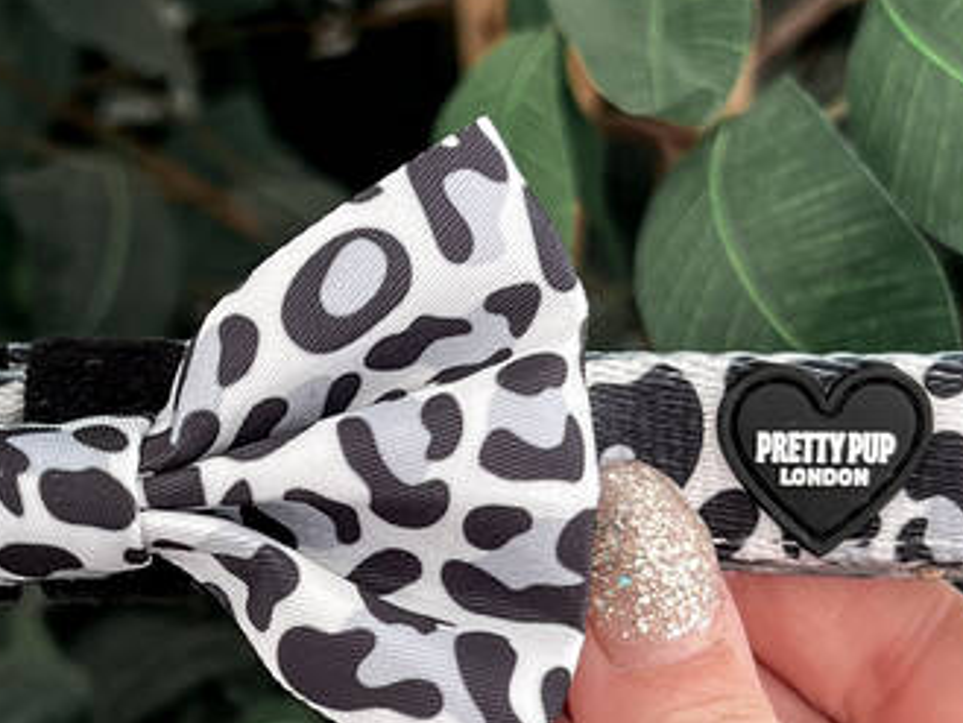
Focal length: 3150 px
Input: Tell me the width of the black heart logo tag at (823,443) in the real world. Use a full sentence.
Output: Side to side, the width of the black heart logo tag at (823,443) is about 2.0 cm.
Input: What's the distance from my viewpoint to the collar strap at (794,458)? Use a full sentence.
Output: From where the picture was taken, the collar strap at (794,458) is about 31.0 cm away.
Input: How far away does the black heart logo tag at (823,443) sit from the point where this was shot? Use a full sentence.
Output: The black heart logo tag at (823,443) has a depth from the camera of 31.0 cm.
